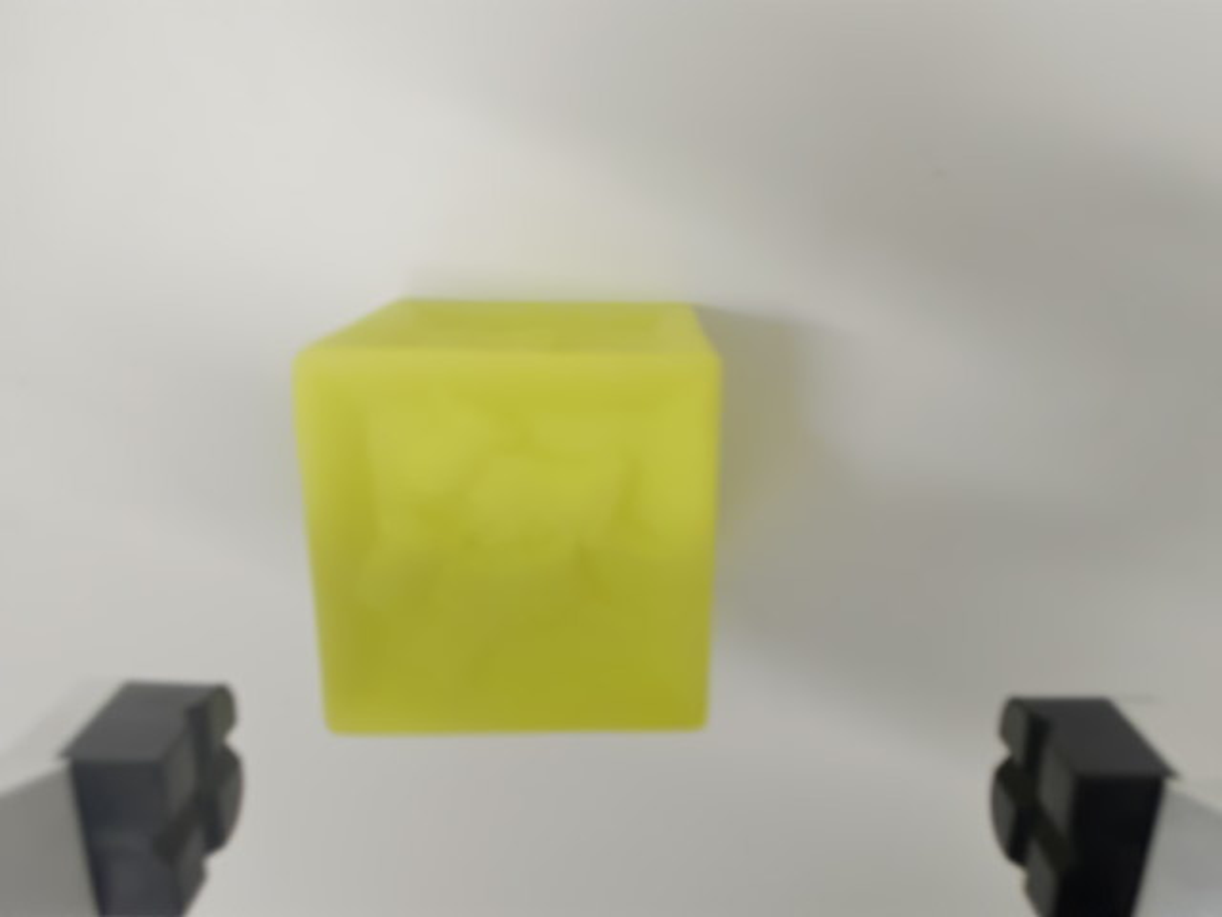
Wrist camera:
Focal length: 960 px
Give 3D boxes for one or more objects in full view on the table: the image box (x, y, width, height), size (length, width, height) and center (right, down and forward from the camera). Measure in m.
yellow cube: [294, 300, 426, 432]; [0.054, 0.054, 0.053]; [-0.012, 0.004, 0.152] m

